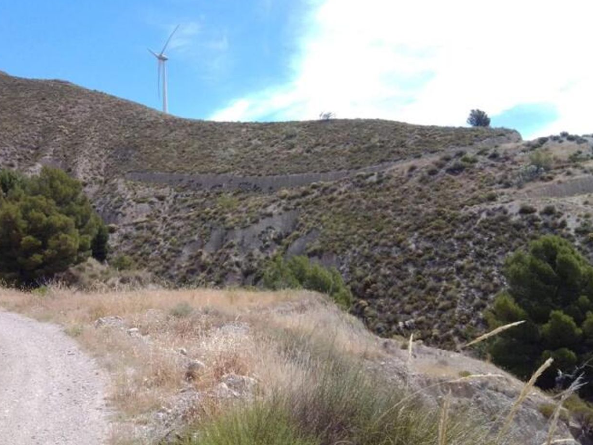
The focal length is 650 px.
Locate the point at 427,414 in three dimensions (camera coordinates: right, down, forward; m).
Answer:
(0.80, 1.18, 4.17)

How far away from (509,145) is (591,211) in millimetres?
13770

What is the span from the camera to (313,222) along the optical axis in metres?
43.6

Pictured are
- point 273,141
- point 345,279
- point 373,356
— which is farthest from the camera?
point 273,141

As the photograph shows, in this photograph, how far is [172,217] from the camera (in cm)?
4998

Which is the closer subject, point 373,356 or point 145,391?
point 145,391

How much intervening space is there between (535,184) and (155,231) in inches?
1042

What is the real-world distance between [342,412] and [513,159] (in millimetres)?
43868

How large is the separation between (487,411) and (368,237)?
33.8 metres

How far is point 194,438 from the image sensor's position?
13.8 feet

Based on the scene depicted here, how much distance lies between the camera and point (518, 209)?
37.0 metres

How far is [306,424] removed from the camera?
414cm

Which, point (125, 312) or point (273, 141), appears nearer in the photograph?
point (125, 312)

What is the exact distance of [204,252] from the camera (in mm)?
44921

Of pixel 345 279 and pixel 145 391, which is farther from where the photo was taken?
pixel 345 279

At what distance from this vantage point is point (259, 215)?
46.8 metres

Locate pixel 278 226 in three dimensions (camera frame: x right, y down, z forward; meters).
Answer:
(-1.26, 0.26, 45.38)

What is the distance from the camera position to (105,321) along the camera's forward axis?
12003 mm

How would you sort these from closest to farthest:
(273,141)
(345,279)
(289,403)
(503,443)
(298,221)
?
(503,443) < (289,403) < (345,279) < (298,221) < (273,141)

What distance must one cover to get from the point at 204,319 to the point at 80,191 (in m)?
29.6

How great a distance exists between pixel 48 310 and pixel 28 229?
16.6 meters

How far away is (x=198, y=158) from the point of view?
57.4m

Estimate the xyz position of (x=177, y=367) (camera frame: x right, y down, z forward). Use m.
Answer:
(-1.45, 1.76, 7.90)
